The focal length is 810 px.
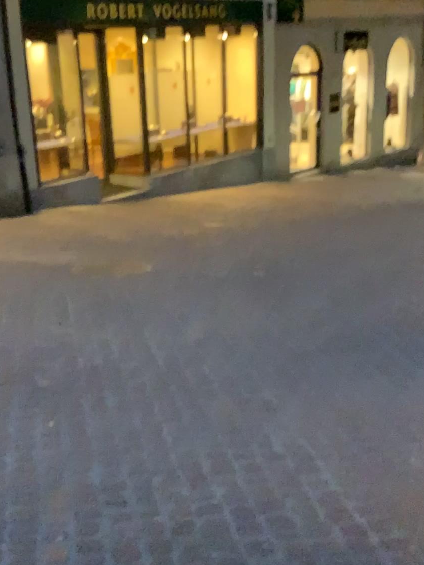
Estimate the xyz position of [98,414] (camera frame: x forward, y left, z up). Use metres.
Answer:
(3.53, 0.50, -0.58)

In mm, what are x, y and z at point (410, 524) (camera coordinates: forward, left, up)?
(2674, -666, -810)

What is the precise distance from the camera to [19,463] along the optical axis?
3.08m

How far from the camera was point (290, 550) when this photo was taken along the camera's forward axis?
2.49 metres

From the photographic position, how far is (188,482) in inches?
115

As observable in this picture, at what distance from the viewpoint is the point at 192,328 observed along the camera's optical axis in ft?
15.7

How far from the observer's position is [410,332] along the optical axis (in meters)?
4.68

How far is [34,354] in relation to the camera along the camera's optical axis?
170 inches

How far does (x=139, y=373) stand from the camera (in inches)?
159

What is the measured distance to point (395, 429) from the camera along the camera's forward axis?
340cm

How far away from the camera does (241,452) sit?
10.4 feet
